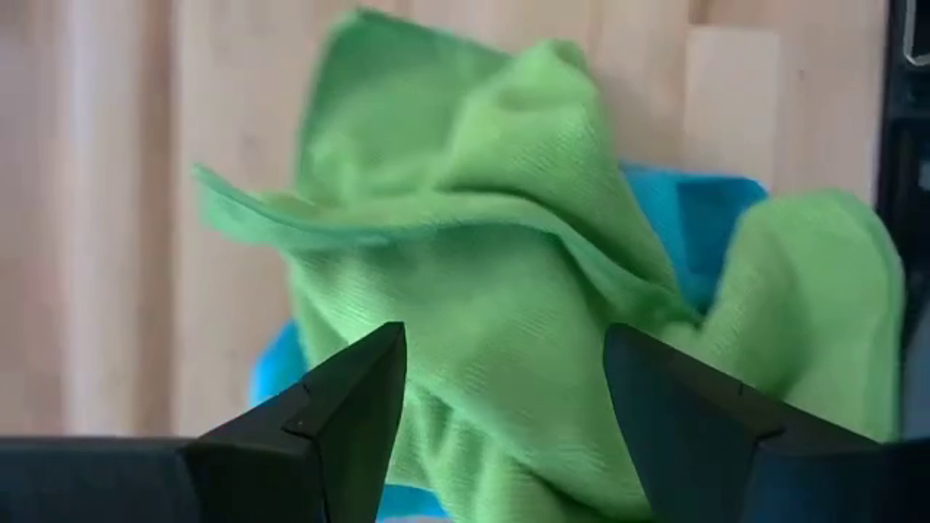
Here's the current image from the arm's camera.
If you want to line up with the blue towel at pixel (692, 204), is it a left or a right move? Tell me briefly. -> It's right for the blue towel at pixel (692, 204).
how far do I still have to push forward to be even with the blue towel at pixel (692, 204)
I need it in centimeters. Roughly is fine. Tell me briefly. -> 9 cm or so.
What 3D move, in the hand's own frame, puts the fingertips on the cloth at pixel (496, 246) in centimeters? Roughly is fine. Tell me briefly. -> 0 cm to the left, 1 cm up and 5 cm forward in the hand's frame.
